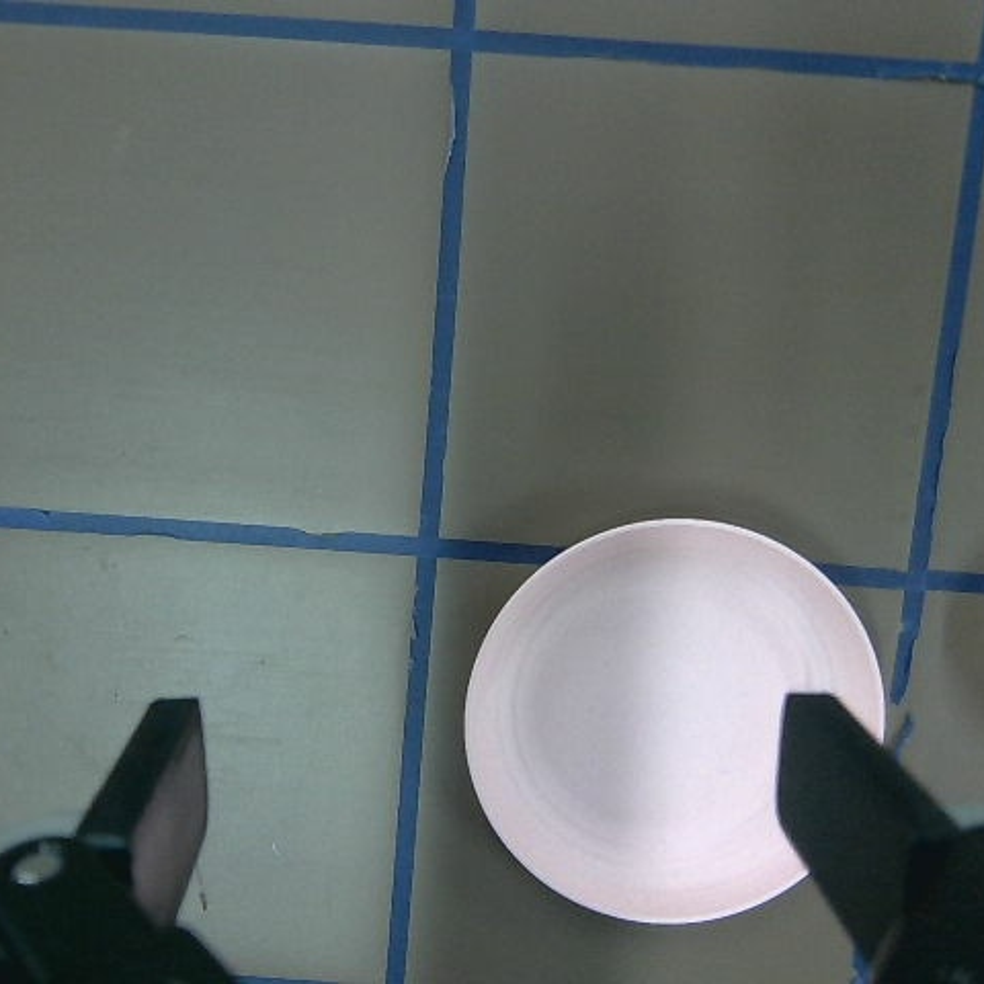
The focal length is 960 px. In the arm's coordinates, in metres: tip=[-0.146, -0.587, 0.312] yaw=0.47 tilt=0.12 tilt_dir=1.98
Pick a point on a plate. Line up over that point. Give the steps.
Plate: at (634, 675)
Where the gripper would land: (455, 512)
Gap right in the image ~ 0.088 m
Gap up in the image ~ -0.083 m
Image right, in the arm's axes = (cos(yaw), sin(yaw)) = (cos(0.47), sin(0.47)) = (0.892, 0.453)
Image up, in the arm's axes = (-sin(yaw), cos(yaw)) = (-0.453, 0.892)
Move = gap right * image right + gap up * image up = 0.088 * (0.892, 0.453) + (-0.083) * (-0.453, 0.892) = (0.116, -0.034) m
New position = tip + move = (-0.146, -0.587) + (0.116, -0.034) = (-0.030, -0.621) m
Length of the move = sqrt(0.116**2 + (-0.034)**2) = 0.121 m
Lined up before moving (within 0.02 m)? 0.121 >= 0.02, so no
